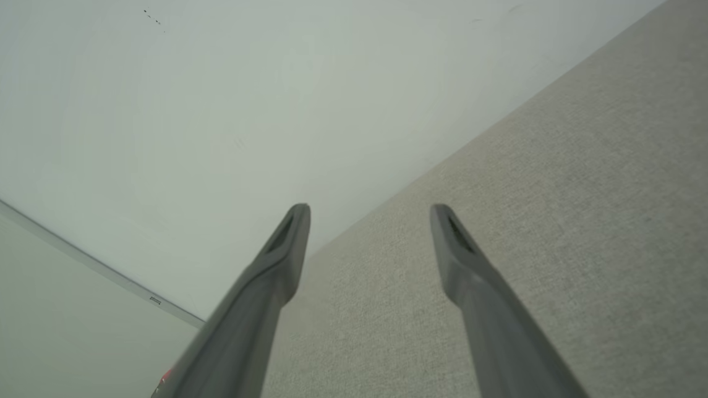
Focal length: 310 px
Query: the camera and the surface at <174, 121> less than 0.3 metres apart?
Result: no
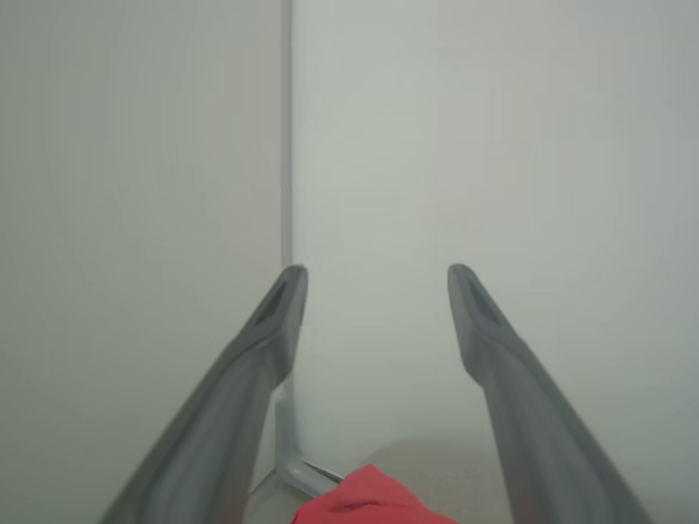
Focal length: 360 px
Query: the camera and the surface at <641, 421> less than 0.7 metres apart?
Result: yes
